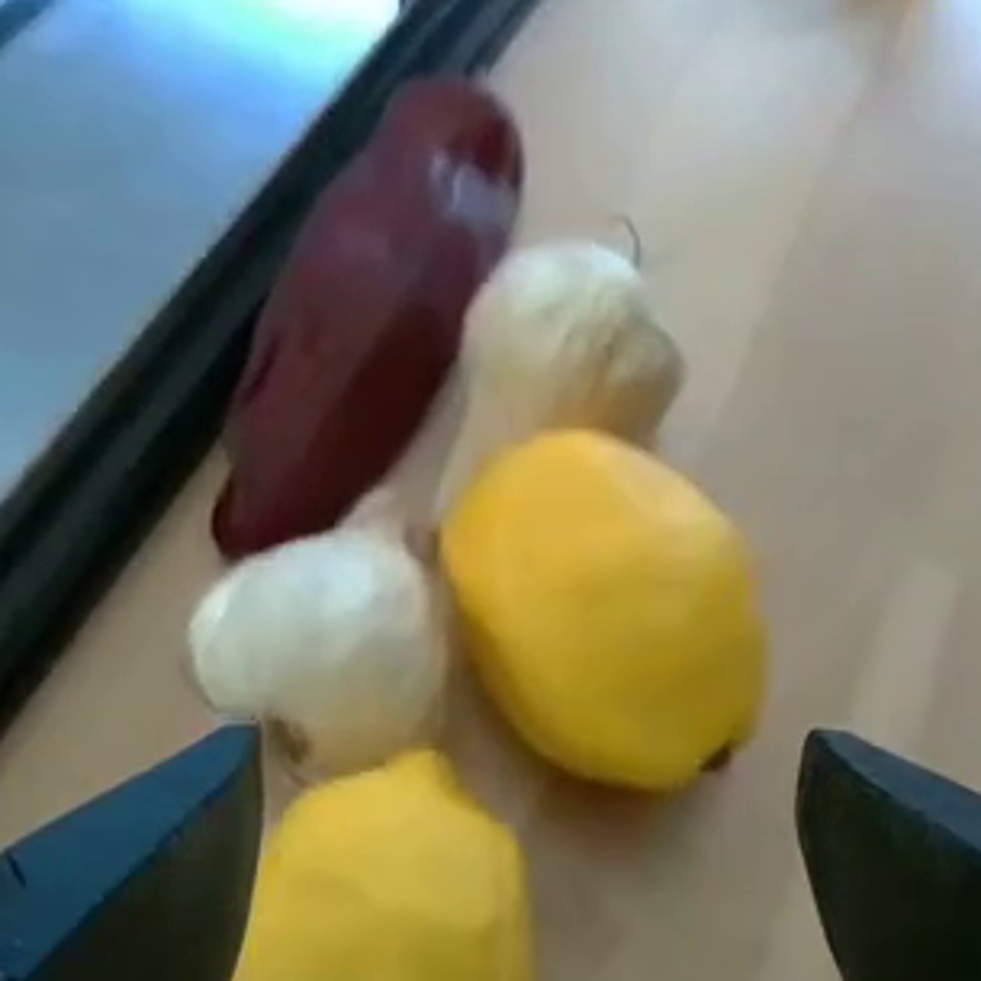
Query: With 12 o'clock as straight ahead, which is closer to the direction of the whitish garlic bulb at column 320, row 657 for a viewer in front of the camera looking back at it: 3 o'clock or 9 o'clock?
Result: 3 o'clock
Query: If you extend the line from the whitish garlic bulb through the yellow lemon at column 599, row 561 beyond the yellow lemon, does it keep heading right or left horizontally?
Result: right
